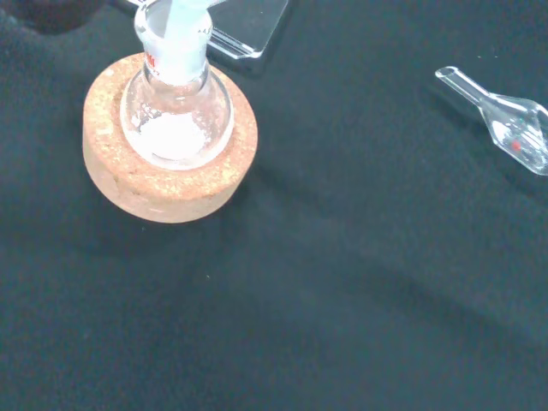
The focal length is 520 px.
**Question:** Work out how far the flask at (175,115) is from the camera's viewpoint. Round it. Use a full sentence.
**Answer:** The camera is separated from the flask at (175,115) by 0.22 m.

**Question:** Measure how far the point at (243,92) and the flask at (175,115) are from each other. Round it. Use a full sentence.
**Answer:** The Euclidean distance from the point at (243,92) to the flask at (175,115) measures 0.08 m.

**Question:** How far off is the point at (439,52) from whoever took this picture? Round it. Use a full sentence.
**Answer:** The distance from the camera to the point at (439,52) is 0.37 m.

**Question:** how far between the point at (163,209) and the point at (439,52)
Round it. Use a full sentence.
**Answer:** The distance from the point at (163,209) to the point at (439,52) is 0.24 m.

